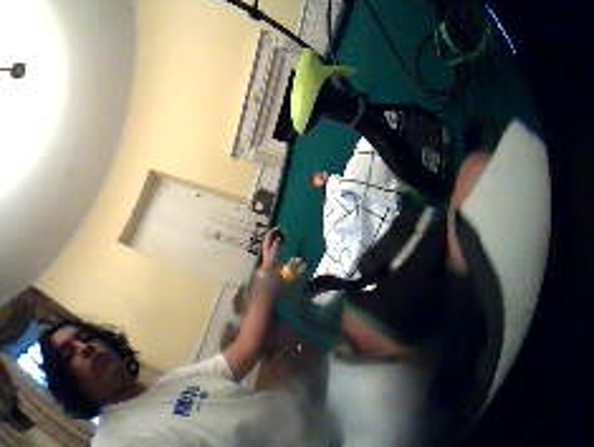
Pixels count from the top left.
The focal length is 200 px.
Quick one: depth of the spot at pixel (170, 49)?

2.02 metres.

What's the range from the camera to the spot at pixel (152, 354)?

1.76 metres.

I want the one farther from the camera, the spot at pixel (188, 44) or the spot at pixel (152, 183).

The spot at pixel (152, 183).

